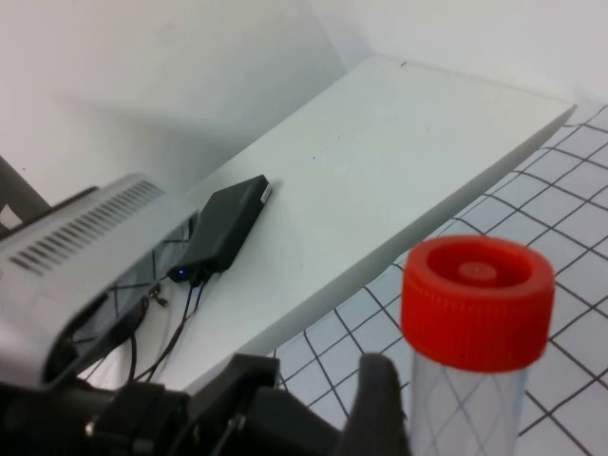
Input: What's the distance to the point at 354,219 from the camera position in centimeters? Just the number.
Output: 71.9
Input: Give me the depth of the point at 200,134. [centimeters] Just the number.
Output: 128.8
Input: Estimate the distance from the camera to the point at 430,36. [centimeters] Just the number.
Output: 84.6
Input: Give me the range from the camera to the point at 584,136. [centimeters] Just the number.
Output: 56.9
Input: which one is more distant the point at 144,45 or the point at 570,227
Output: point at 144,45
Input: Is the point at 348,389 nearer than 30 centimetres to the camera or not?
Output: nope
Input: Could you work out the distance between the point at 348,389 and the point at 354,219 in centimeters? Just the number.
Output: 27.5
